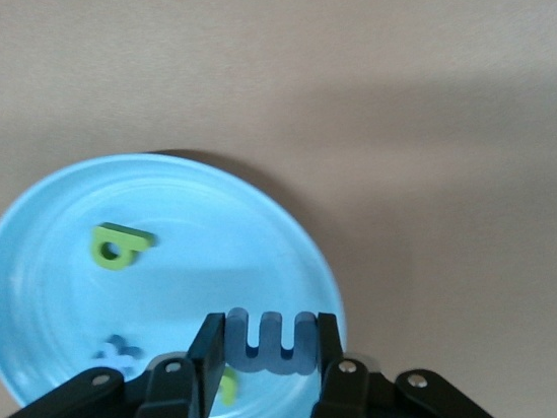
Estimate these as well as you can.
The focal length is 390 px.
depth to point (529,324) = 226 mm.
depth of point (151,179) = 210 mm.
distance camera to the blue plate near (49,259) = 231 mm.
